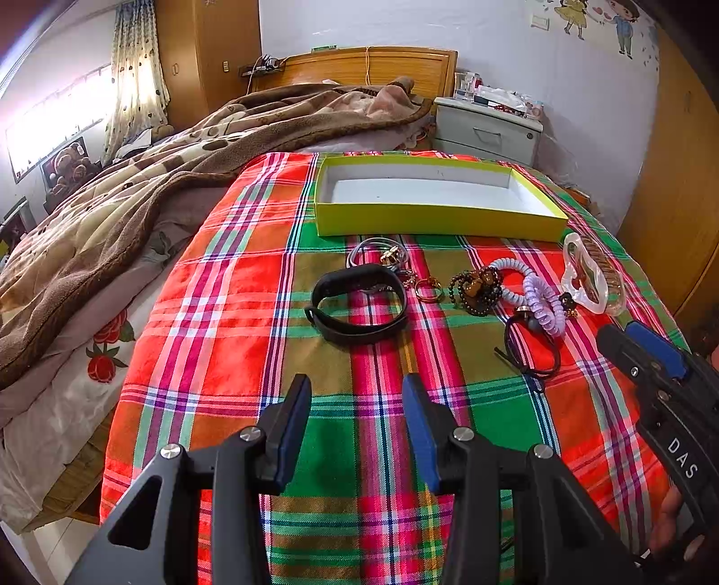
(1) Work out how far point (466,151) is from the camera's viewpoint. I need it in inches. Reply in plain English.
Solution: Looks like 32.8 in.
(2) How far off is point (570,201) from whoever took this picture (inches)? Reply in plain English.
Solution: Point (570,201) sits about 13.2 in away.
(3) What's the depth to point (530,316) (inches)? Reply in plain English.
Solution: Maybe 6.8 in.
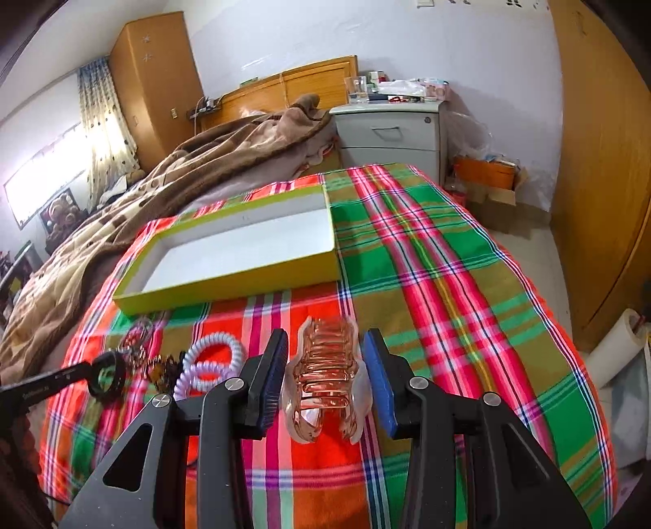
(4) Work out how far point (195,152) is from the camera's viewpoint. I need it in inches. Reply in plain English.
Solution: Looks like 44.1 in.
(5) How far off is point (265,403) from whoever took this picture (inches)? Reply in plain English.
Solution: Point (265,403) sits about 2.7 in away.
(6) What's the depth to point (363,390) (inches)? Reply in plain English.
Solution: Maybe 3.9 in.
